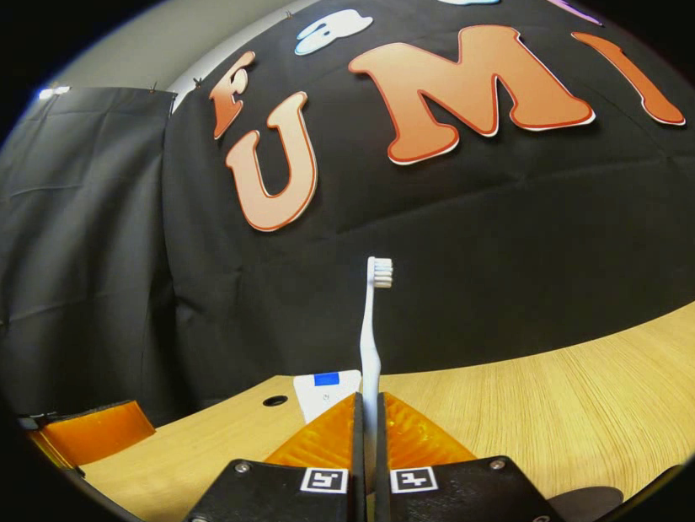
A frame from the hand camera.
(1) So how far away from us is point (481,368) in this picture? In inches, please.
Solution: roughly 15.6 in
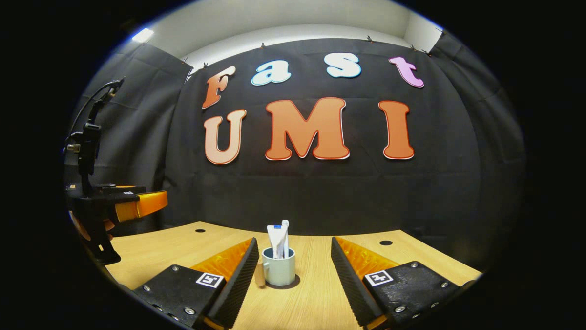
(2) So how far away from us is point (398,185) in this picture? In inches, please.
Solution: roughly 21.7 in
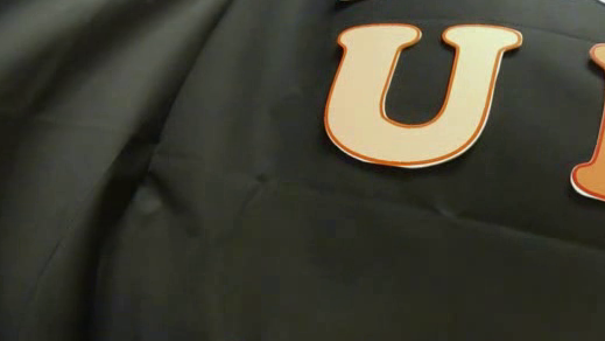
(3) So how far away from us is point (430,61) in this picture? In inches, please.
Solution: roughly 26.0 in
